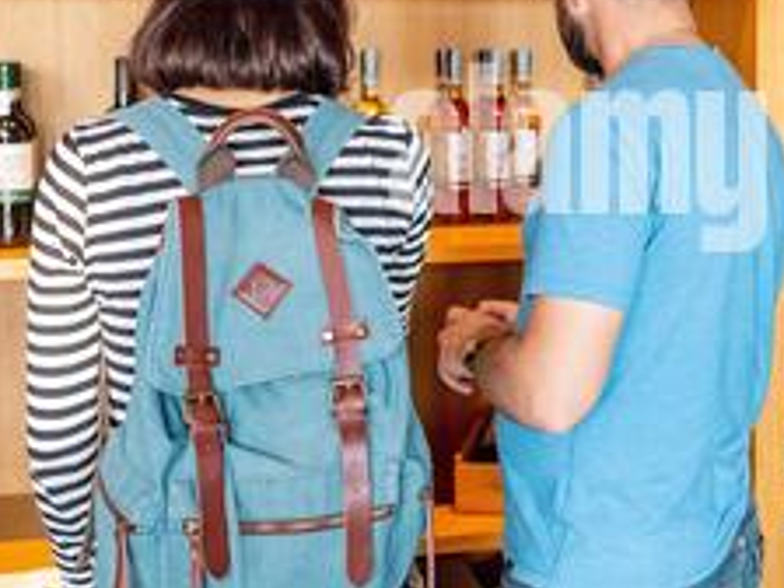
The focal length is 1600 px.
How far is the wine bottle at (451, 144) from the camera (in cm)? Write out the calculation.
Edges: (446, 45), (453, 221)
Real size ≈ 23.2 cm
Apparent size = sqrt((453 - 446)^2 + (221 - 45)^2) = 176 px
Depth = focal length * real size / apparent size = 1600 * 23.2 / 176 = 210.9 cm
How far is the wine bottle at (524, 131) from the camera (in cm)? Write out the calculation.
Edges: (526, 47), (523, 213)
Real size ≈ 22.3 cm
Apparent size = sqrt((526 - 523)^2 + (213 - 47)^2) = 166 px
Depth = focal length * real size / apparent size = 1600 * 22.3 / 166 = 214.9 cm
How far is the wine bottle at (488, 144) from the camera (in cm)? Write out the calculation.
Edges: (491, 47), (488, 220)
Real size ≈ 23.0 cm
Apparent size = sqrt((491 - 488)^2 + (220 - 47)^2) = 173 px
Depth = focal length * real size / apparent size = 1600 * 23.0 / 173 = 212.7 cm
